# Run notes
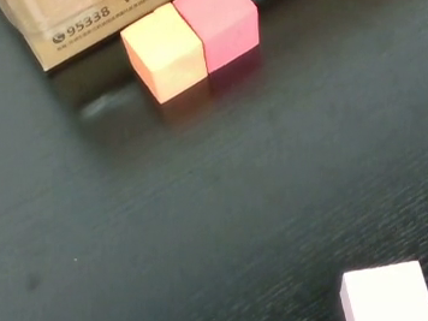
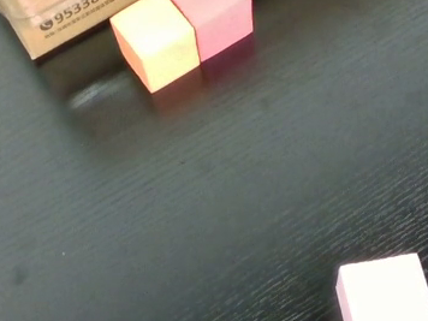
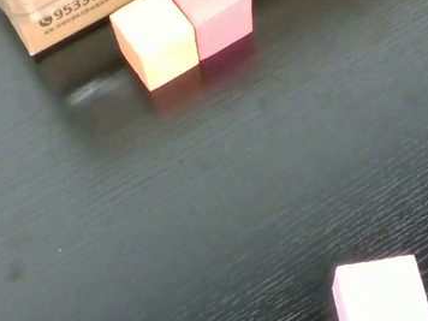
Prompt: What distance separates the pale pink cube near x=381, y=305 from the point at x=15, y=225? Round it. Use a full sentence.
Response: In the real scene, the pale pink cube near x=381, y=305 and the point at x=15, y=225 are separated by 8 inches, point to point.

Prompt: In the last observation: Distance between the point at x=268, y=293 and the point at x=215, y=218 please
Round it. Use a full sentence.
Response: Measured in 3D, the distance from the point at x=268, y=293 to the point at x=215, y=218 is 2 inches.

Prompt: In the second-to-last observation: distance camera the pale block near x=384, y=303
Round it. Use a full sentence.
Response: The camera is separated from the pale block near x=384, y=303 by 13 inches.

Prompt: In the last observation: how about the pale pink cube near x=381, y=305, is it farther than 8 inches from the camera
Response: yes

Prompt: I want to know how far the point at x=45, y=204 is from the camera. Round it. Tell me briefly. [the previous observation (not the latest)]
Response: The camera depth at the point at x=45, y=204 is 16 inches.

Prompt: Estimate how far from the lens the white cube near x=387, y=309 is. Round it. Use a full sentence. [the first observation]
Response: Along the camera's viewing axis, the white cube near x=387, y=309 is 14 inches out.

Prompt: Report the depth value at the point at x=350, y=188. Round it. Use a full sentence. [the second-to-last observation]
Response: Judging by eye, the point at x=350, y=188 is 16 inches from the camera.

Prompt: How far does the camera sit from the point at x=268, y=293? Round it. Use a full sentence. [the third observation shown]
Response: The point at x=268, y=293 appears at a camera distance of 15 inches.

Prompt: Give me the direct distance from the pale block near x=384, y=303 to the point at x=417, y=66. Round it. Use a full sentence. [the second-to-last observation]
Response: The 3D distance between the pale block near x=384, y=303 and the point at x=417, y=66 comes to 6 inches.

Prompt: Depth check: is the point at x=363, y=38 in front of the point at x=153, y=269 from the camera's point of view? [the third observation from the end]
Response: no

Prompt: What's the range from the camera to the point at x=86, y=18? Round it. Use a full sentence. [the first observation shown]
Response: In camera coordinates, the point at x=86, y=18 has a depth of 18 inches.

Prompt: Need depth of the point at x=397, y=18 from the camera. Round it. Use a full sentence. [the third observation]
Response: The camera's distance to the point at x=397, y=18 comes out to 18 inches.

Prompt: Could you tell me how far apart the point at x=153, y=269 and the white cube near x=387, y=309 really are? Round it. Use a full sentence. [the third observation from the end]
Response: Taking depth into account, the point at x=153, y=269 and the white cube near x=387, y=309 are 5 inches apart.

